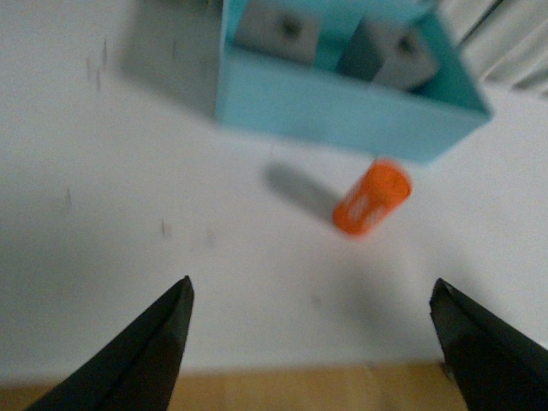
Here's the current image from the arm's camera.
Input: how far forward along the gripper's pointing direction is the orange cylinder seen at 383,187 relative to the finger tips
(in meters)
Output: 0.197 m more.
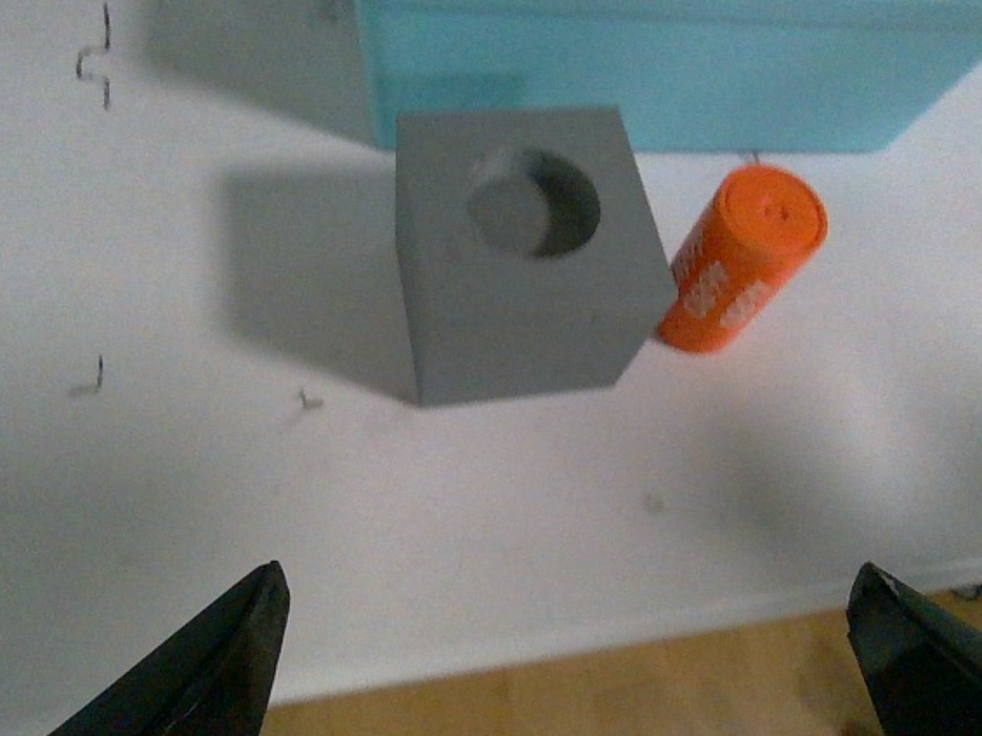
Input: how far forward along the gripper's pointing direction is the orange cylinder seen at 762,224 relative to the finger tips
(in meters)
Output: 0.188 m more.
